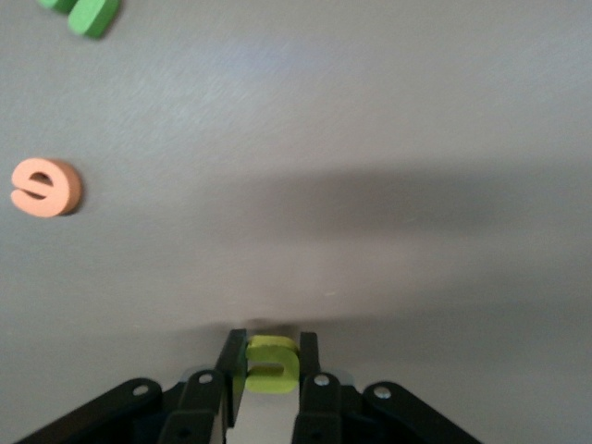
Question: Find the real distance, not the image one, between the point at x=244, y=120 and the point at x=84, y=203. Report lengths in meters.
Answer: 0.08

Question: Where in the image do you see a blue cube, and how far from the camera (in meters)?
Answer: no blue cube in view

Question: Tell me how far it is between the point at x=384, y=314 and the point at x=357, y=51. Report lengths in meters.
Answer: 0.12

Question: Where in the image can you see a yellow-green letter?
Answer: x=270, y=363

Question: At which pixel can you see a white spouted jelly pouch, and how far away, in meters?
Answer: not in view

